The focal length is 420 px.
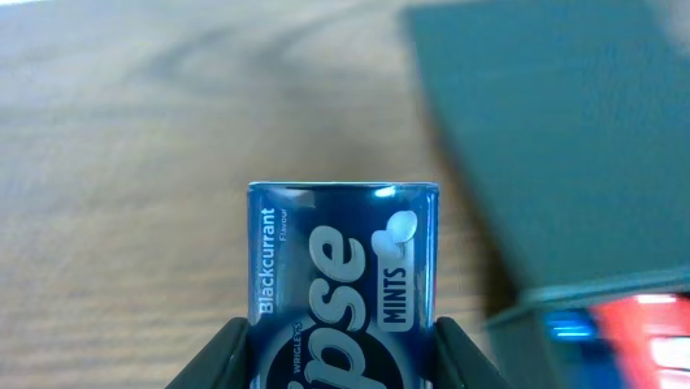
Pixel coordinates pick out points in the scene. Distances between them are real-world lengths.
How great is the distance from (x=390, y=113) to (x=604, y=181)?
13.8 cm

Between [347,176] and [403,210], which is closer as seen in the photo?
[403,210]

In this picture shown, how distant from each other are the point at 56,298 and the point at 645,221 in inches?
12.33

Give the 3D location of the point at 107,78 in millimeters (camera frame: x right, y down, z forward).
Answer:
(-178, -86, 309)

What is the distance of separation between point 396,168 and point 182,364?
17.2cm

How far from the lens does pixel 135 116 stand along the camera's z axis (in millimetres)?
295

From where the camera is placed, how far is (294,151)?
0.927 ft

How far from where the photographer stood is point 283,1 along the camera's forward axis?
33.6cm

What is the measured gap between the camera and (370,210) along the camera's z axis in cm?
8.3

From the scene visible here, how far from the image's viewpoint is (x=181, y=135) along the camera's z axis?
0.288 metres

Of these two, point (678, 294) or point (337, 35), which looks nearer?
point (678, 294)

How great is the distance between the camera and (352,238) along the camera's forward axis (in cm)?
8.2

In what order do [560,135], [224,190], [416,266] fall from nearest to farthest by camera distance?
1. [416,266]
2. [560,135]
3. [224,190]

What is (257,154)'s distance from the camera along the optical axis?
0.925 feet

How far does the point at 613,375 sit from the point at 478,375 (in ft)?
0.492

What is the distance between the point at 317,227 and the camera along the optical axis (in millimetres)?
83

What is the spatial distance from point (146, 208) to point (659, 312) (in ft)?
0.918

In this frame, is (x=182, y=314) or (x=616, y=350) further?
(x=182, y=314)

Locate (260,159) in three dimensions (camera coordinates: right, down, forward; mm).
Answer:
(-56, -23, 280)

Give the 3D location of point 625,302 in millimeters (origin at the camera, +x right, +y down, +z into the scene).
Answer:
(124, 48, 188)

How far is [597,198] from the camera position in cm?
20.0

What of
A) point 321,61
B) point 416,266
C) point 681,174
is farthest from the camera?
point 321,61

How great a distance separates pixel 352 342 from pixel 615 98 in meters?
0.270
